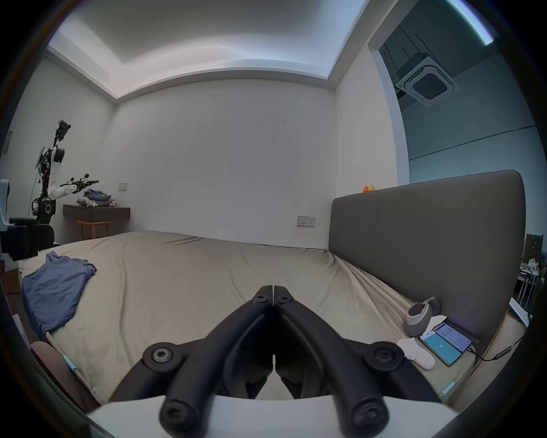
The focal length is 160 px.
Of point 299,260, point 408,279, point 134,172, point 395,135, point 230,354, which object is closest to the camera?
point 230,354

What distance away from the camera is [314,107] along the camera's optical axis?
1.466 meters

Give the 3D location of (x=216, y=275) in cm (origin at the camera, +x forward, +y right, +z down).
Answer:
(69.2, -26.6, 26.1)

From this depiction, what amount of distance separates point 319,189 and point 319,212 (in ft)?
0.748

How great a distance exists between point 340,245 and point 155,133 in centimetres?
226.3

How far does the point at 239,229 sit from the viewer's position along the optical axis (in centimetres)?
147.7

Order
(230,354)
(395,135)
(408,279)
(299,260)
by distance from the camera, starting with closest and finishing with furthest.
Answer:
(230,354)
(408,279)
(395,135)
(299,260)

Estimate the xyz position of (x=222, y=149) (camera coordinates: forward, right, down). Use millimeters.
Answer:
(1434, -498, -676)

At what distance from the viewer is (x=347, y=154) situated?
128.9cm

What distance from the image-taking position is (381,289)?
0.589 metres

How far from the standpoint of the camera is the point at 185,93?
4.482 ft

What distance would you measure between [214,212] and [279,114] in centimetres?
119.4

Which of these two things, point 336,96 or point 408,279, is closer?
point 408,279

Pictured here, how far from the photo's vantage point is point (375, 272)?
2.378 feet

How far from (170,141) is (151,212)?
2.574 feet

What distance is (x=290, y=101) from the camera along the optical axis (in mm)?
1450

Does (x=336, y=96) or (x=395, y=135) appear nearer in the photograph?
(x=395, y=135)

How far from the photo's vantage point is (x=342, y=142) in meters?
1.377

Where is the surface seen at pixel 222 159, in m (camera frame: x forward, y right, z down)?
(1.439, -0.491, -0.571)

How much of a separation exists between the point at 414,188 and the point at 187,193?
1.717 m

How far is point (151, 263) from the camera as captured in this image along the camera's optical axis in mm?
663

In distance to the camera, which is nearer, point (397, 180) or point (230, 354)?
point (230, 354)

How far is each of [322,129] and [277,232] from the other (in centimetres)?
116.6
